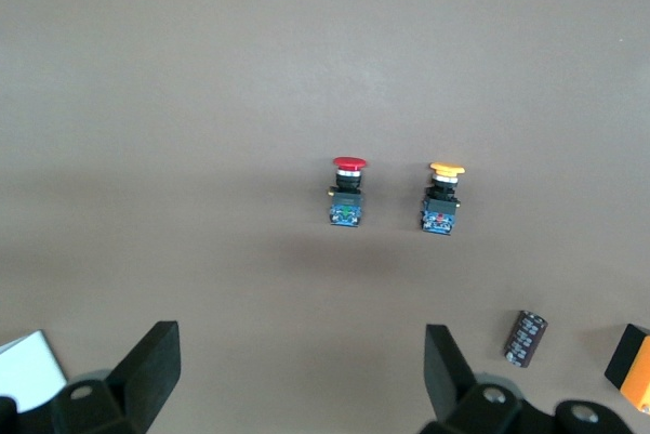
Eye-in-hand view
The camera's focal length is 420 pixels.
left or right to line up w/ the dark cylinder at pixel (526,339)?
right
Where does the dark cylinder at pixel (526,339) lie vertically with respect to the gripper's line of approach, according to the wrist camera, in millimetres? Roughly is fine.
down by 165mm
